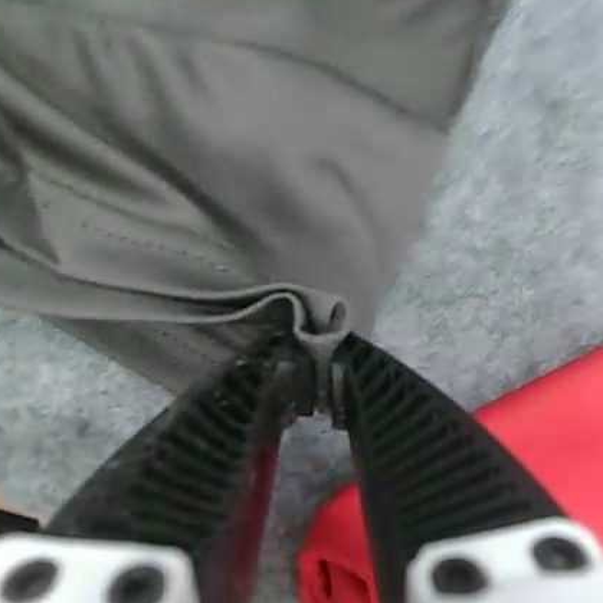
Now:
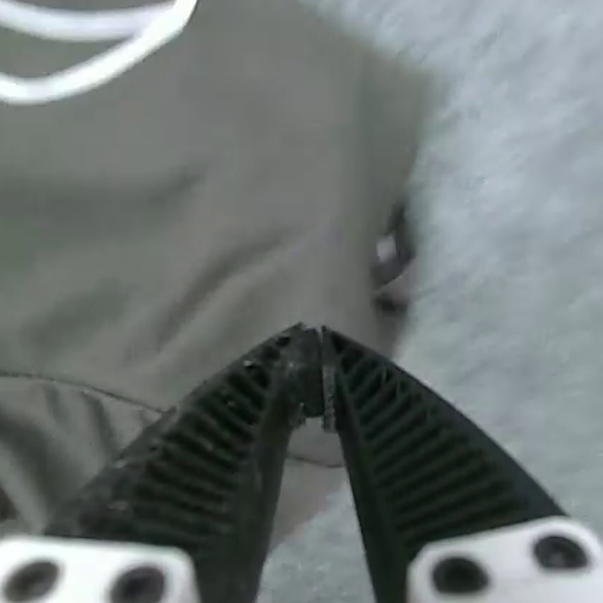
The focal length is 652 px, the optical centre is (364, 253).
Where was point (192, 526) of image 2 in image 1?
on the gripper
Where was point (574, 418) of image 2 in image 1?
out of view
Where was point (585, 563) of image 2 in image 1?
on the gripper
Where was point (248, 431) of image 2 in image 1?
on the gripper
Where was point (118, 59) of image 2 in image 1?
out of view
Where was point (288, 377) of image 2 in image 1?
on the gripper
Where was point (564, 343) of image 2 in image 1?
out of view
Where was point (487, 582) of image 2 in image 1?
on the gripper
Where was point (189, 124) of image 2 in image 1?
out of view
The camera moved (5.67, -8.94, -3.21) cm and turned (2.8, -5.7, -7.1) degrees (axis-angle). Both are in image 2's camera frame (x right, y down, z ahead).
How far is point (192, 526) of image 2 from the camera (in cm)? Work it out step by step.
Match in image 1: it moves with the camera, so can't triangulate
Estimated depth ≈ 8.2 cm
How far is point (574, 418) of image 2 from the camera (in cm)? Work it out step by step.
Match in image 1: out of view, so can't triangulate
Estimated depth ≈ 23.9 cm
